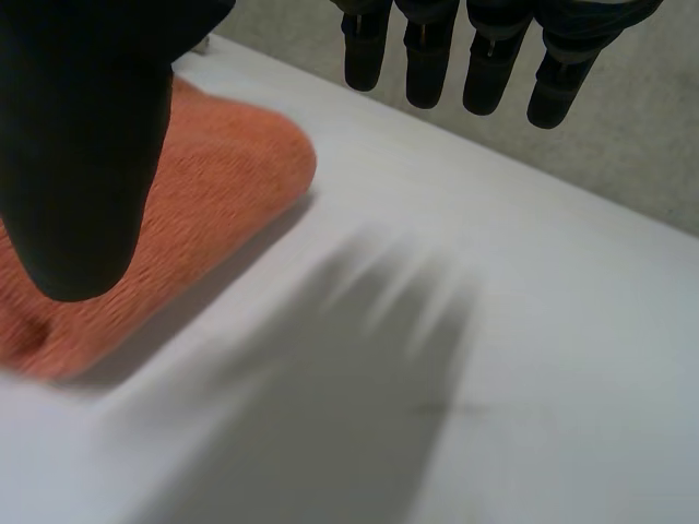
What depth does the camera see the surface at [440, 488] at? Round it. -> Looks like 16 centimetres.
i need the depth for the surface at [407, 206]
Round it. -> Around 35 centimetres.
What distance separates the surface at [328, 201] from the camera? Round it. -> The camera is 32 centimetres from the surface at [328, 201].
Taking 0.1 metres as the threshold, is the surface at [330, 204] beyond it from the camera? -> Yes
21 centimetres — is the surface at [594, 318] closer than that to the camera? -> No
